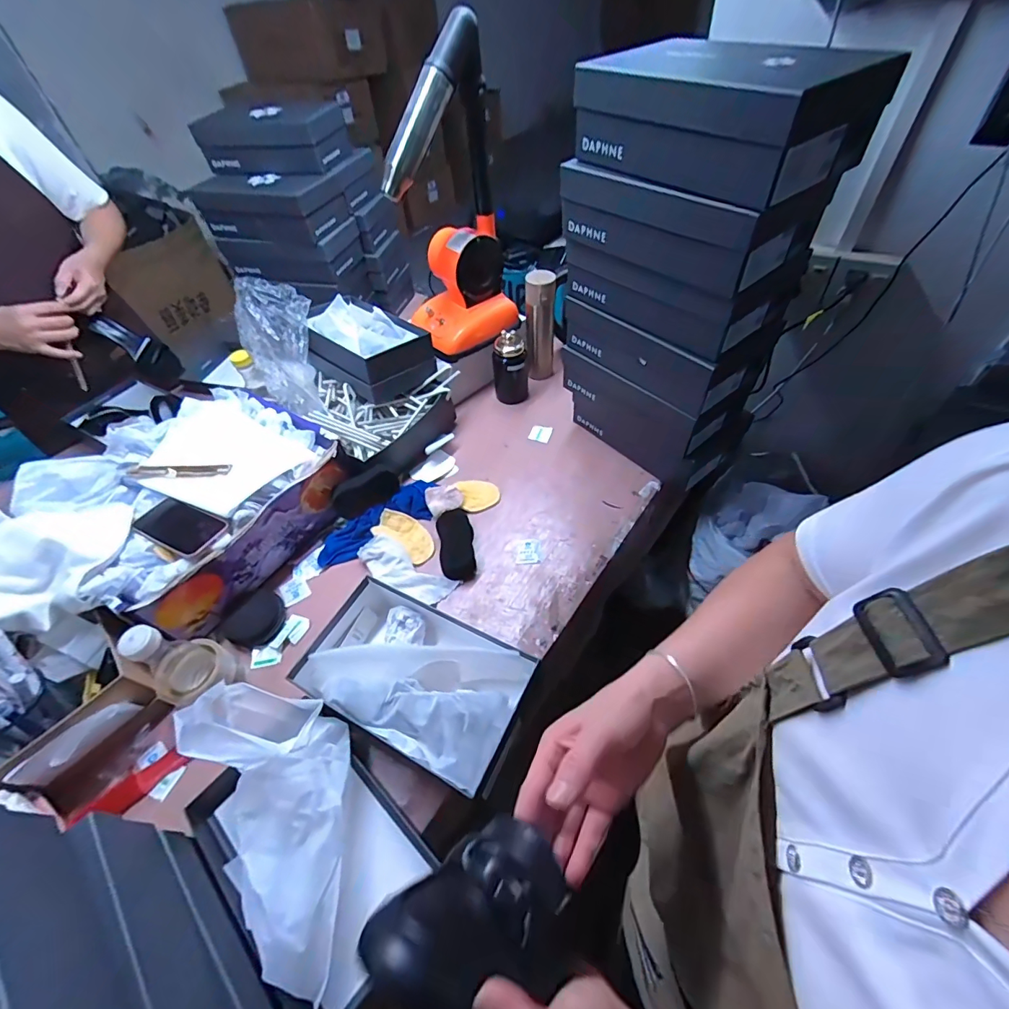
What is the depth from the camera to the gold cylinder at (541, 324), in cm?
104.4
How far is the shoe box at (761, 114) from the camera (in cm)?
55.3
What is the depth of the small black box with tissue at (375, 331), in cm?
94.4
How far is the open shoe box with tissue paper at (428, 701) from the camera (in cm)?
63.8
